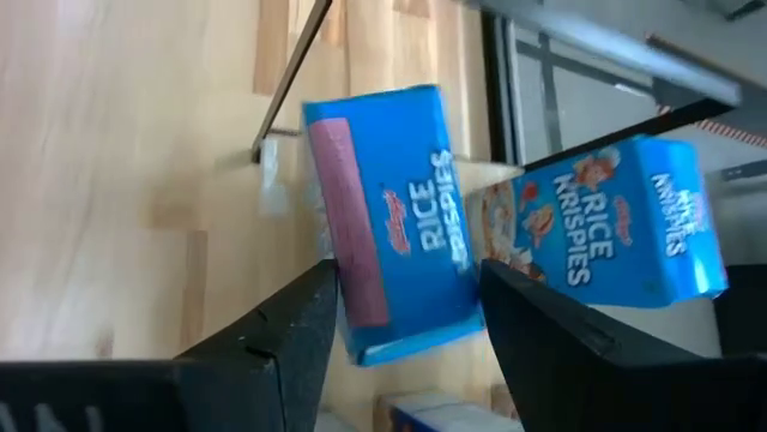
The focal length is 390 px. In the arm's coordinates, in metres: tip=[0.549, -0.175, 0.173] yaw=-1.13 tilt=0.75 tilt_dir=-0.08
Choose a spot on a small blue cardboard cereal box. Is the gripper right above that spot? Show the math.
Small blue cardboard cereal box: at (390, 240)
Where the gripper would land: (418, 280)
Gap right in the picture ≈ -0.011 m
Gap up in the picture ≈ 0.010 m
Picture right, in the arm's axes = (cos(yaw), sin(yaw)) = (cos(-1.13), sin(-1.13)) = (0.427, -0.904)
Picture up, in the arm's axes = (-sin(yaw), cos(yaw)) = (0.904, 0.427)
Move = gap right · picture right + gap up · picture up = -0.011 · (0.427, -0.904) + 0.010 · (0.904, 0.427) = (0.004, 0.014) m
New position = tip + move = (0.549, -0.175) + (0.004, 0.014) = (0.553, -0.161) m
Distance to move = √(0.004² + 0.014²) = 0.015 m
Lined up (within 0.02 m)? 0.015 < 0.02, so yes
